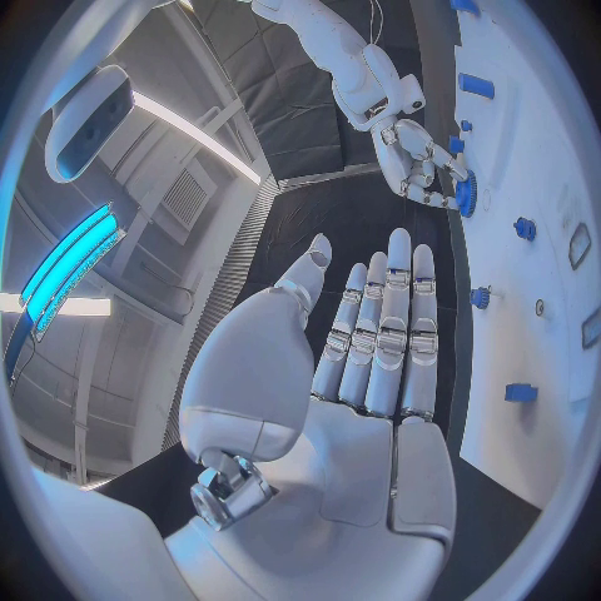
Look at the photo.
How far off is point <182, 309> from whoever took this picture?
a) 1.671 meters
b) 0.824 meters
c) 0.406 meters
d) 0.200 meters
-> a)
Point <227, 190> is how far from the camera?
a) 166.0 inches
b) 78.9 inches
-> b)
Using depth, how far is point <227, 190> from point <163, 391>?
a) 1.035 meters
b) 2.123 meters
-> b)
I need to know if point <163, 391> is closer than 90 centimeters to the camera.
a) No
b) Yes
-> a)
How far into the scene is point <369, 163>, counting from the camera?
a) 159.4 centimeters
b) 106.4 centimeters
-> b)
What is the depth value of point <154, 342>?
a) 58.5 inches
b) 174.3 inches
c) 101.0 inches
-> a)
